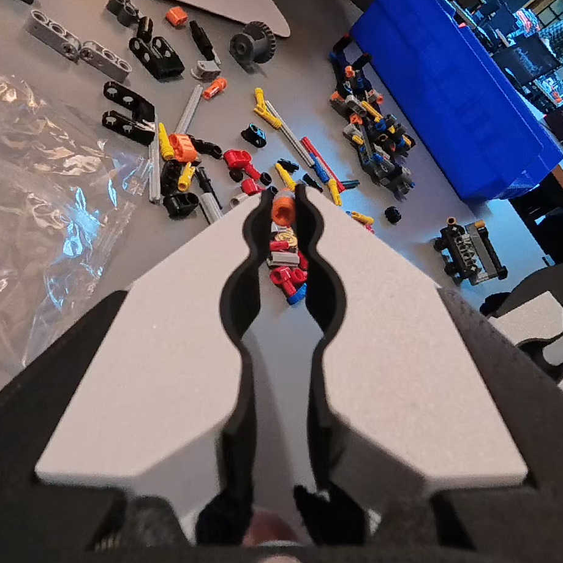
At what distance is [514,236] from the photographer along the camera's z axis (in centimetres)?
68.7

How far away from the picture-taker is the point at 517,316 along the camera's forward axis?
29.7cm

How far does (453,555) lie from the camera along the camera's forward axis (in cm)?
5.4

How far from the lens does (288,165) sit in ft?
1.00

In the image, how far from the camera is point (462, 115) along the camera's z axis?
55.0 centimetres

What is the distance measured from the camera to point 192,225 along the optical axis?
22.1 centimetres

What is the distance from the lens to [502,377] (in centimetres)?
7.8

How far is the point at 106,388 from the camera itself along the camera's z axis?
76mm
